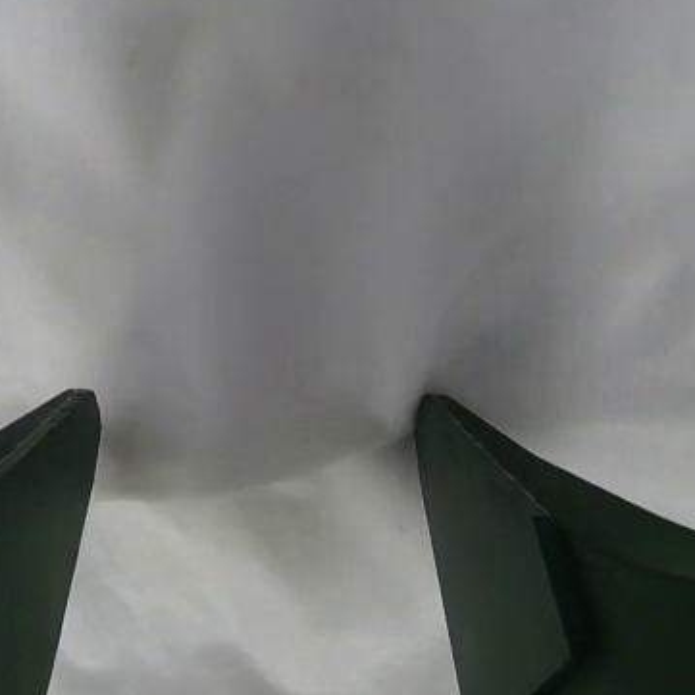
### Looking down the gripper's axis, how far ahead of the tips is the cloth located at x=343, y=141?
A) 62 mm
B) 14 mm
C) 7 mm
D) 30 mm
D

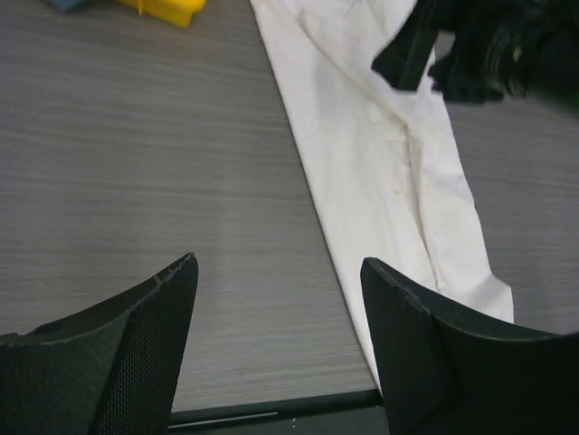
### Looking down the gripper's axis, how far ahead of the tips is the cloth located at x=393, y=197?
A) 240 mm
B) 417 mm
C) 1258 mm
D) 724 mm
A

